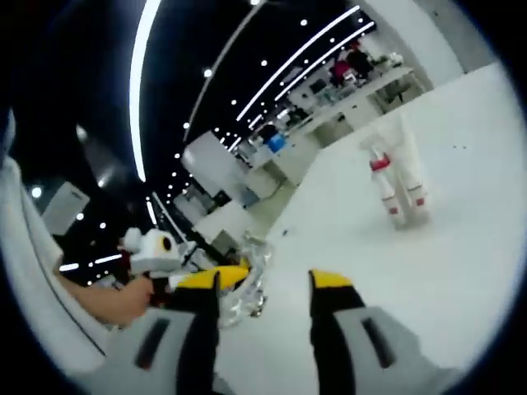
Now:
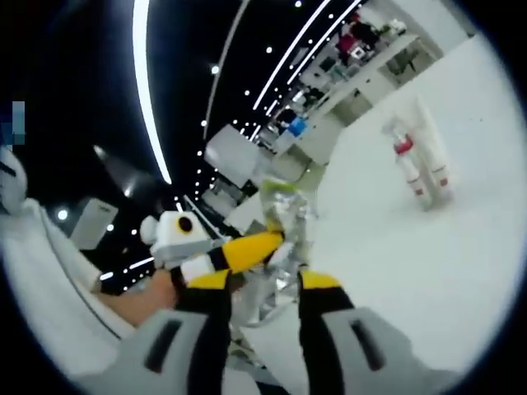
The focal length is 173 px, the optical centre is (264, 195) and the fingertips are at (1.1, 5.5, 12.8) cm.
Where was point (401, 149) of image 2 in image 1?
[377, 166]
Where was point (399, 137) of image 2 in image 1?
[377, 153]
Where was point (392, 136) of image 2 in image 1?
[369, 151]
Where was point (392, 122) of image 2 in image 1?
[371, 138]
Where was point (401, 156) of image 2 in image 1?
[377, 173]
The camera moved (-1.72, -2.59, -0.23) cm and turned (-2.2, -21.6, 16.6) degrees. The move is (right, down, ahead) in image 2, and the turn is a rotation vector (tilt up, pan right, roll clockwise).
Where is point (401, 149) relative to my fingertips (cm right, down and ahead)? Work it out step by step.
Match in image 1: (377, 166)
Lens distortion: too large to triangulate
Depth ~ 20.4 cm
Right of the camera ~ 21.9 cm
Down from the camera ~ -7.3 cm
From the fingertips = (right, down, depth) - fingertips = (21.9, -7.3, 20.4) - (1.1, 5.5, 12.8) = (20.8, -12.8, 7.6) cm
If I closed now, would that point be between the fingertips? no
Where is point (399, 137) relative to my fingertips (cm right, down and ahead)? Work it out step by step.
Match in image 1: (377, 153)
Lens distortion: too large to triangulate
Depth ~ 19.9 cm
Right of the camera ~ 21.5 cm
Down from the camera ~ -9.2 cm
From the fingertips = (right, down, depth) - fingertips = (21.5, -9.2, 19.9) - (1.1, 5.5, 12.8) = (20.4, -14.7, 7.1) cm
If I closed now, would that point be between the fingertips? no
